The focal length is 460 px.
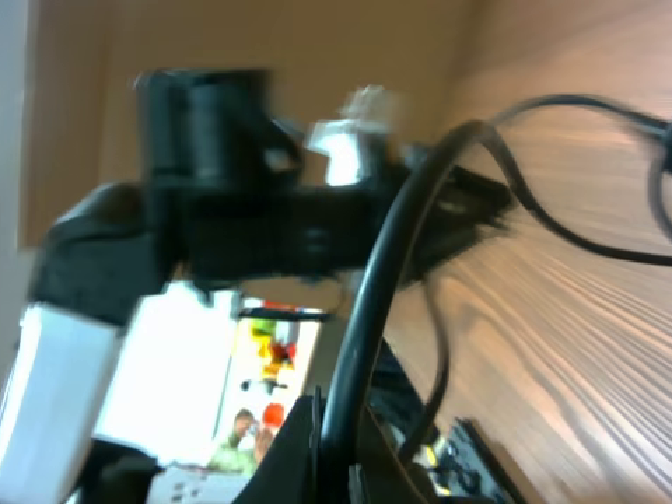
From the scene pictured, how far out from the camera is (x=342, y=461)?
0.071 metres

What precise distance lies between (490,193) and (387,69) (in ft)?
2.040

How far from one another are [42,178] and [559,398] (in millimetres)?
910

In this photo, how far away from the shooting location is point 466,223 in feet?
0.887

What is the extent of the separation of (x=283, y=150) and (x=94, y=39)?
720 millimetres

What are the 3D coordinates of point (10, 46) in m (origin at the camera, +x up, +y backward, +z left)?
(0.844, -1.836, 1.339)

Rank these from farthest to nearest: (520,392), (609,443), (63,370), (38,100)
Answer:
(38,100), (520,392), (609,443), (63,370)

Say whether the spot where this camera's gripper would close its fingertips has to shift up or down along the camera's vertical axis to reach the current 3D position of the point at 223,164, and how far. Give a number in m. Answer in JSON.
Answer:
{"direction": "up", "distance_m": 0.081}

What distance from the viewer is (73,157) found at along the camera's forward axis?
83.4 cm

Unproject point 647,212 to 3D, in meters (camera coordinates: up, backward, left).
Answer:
(0.034, -0.386, -0.266)

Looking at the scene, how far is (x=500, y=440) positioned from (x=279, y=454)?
52.1 centimetres

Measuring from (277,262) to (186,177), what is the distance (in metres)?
0.069

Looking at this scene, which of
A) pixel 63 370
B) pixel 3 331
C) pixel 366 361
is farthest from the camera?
pixel 3 331

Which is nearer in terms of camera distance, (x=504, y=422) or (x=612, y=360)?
(x=612, y=360)

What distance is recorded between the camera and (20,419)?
28.2 cm

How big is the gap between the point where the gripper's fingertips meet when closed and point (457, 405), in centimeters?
57.4

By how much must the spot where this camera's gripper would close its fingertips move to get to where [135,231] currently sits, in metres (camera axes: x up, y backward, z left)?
(0.045, -0.142, 0.104)

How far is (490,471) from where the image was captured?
19.18 inches

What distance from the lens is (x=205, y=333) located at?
101.68 inches

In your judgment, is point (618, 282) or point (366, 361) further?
point (618, 282)

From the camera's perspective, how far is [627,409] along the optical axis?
14.44 inches

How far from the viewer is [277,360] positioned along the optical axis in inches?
91.00

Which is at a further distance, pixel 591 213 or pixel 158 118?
pixel 591 213

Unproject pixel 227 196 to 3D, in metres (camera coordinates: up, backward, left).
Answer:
(0.030, -0.249, 0.060)

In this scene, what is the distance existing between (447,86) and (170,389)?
2437 mm

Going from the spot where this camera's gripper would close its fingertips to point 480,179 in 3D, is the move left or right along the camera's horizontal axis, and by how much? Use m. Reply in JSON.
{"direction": "right", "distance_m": 0.093}

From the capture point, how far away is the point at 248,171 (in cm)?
24.6
